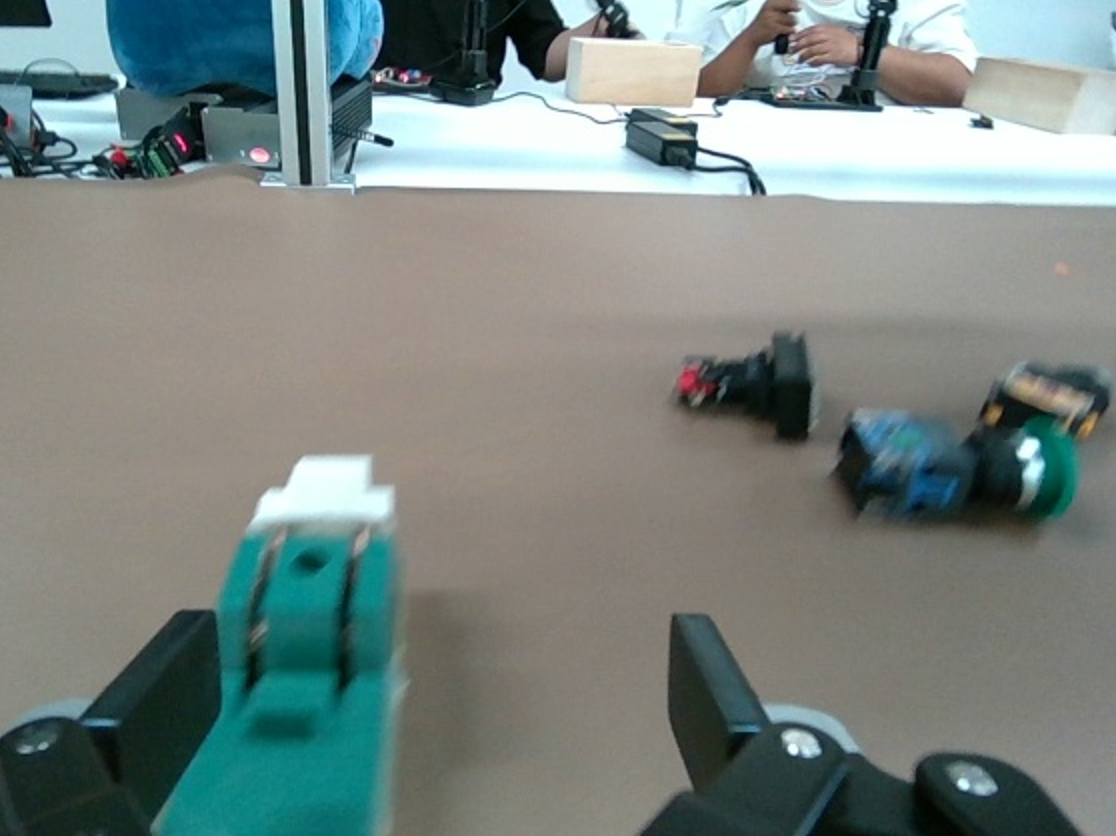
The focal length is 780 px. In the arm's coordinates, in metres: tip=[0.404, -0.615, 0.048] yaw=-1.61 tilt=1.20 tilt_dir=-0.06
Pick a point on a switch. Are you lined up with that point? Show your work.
Switch: pixel (313, 679)
Where the gripper would land, going straight down: (438, 814)
Offset right in the picture: about -0.031 m
Offset up in the picture: about 0.011 m
Picture right, in the arm's axes = (cos(yaw), sin(yaw)) = (cos(-1.61), sin(-1.61)) = (-0.039, -0.999)
Picture up, in the arm's axes = (-sin(yaw), cos(yaw)) = (0.999, -0.039)
Move = offset right * picture right + offset up * picture up = -0.031 * (-0.039, -0.999) + 0.011 * (0.999, -0.039) = (0.012, 0.031) m
New position = tip + move = (0.404, -0.615) + (0.012, 0.031) = (0.416, -0.584) m
Distance to move = sqrt(0.012^2 + 0.031^2) = 0.033 m
Lined up (within 0.02 m)? 0.033 >= 0.02, so no
